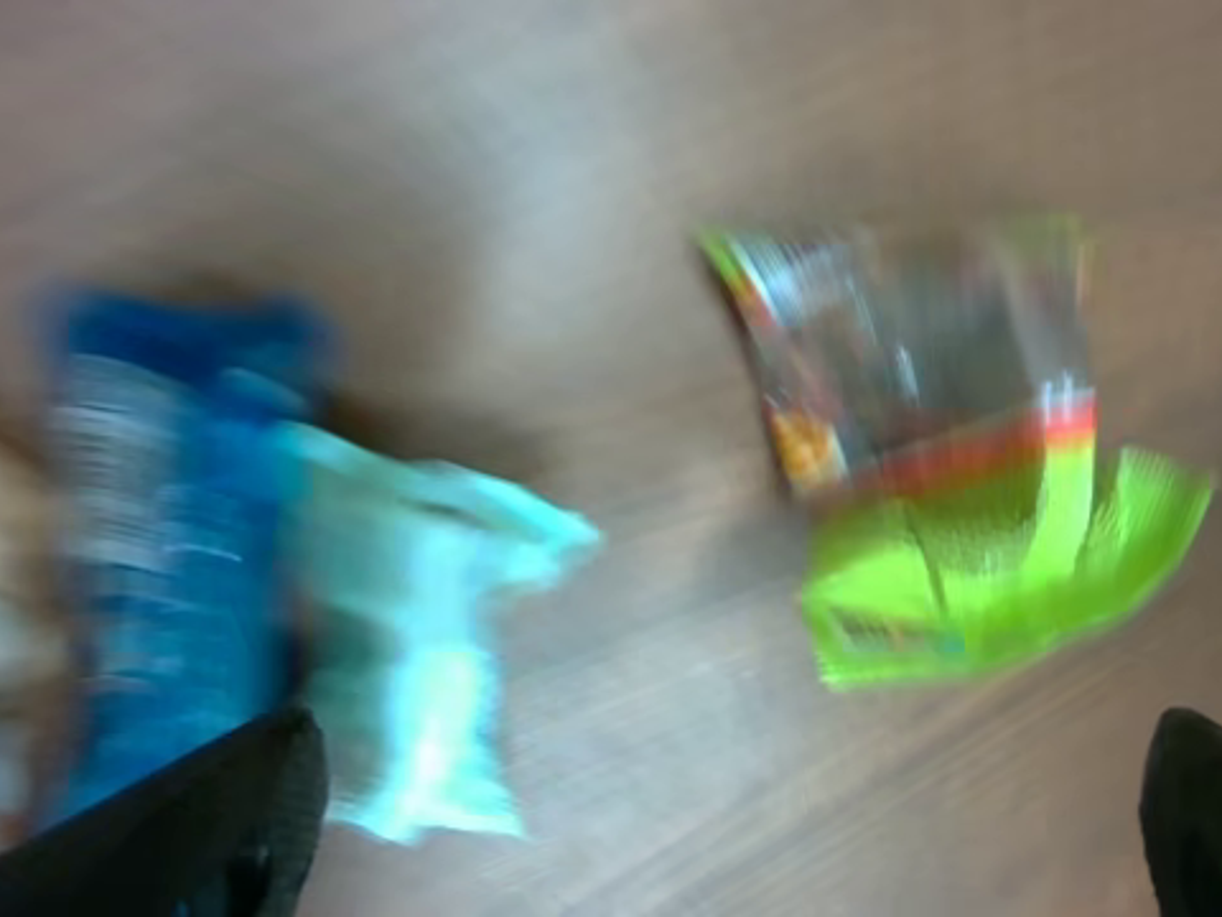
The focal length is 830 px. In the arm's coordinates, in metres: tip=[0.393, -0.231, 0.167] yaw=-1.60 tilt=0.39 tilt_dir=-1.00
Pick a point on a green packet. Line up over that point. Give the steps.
Green packet: at (966, 574)
Spot straight below the gripper: (538, 440)
Offset right in the image ≈ 0.103 m
Offset up in the image ≈ -0.026 m
Image right, in the arm's axes = (cos(yaw), sin(yaw)) = (cos(-1.60), sin(-1.60)) = (-0.029, -1.000)
Image up, in the arm's axes = (-sin(yaw), cos(yaw)) = (1.000, -0.029)
Move = offset right × image right + offset up × image up = 0.103 × (-0.029, -1.000) + (-0.026) × (1.000, -0.029) = (-0.029, -0.102) m
New position = tip + move = (0.393, -0.231) + (-0.029, -0.102) = (0.364, -0.333) m
Distance to move = √((-0.029)² + (-0.102)²) = 0.106 m
Lined up already (within 0.02 m)? 0.106 ≥ 0.02, so no
